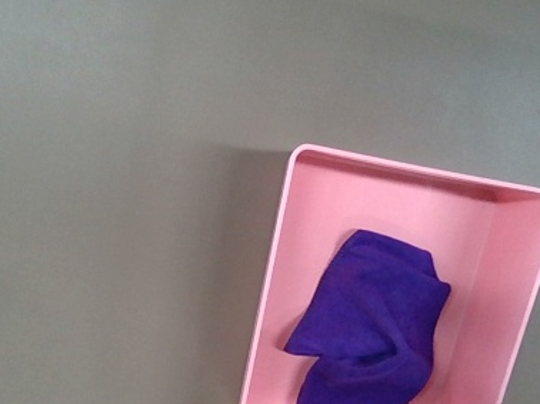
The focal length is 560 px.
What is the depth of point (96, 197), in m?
0.56
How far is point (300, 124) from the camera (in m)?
0.55
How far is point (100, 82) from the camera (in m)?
0.53
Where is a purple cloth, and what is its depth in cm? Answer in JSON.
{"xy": [366, 327], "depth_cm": 56.7}
